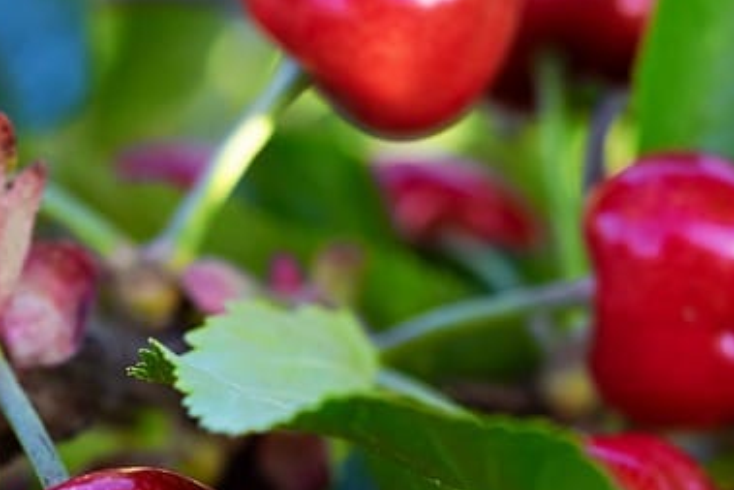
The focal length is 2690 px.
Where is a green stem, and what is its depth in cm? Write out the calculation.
Pixel: (483, 312)
Opposite edges: (374, 341), (593, 285)
Size in the image = sqrt((593 - 374)^2 + (341 - 285)^2) = 226 px
Physical size ≈ 1.8 cm
Distance from the camera = focal length * physical size / size in the image = 2690 * 1.8 / 226 = 21.4 cm
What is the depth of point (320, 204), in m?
0.278
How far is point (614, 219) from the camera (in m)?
0.207
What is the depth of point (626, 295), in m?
0.207
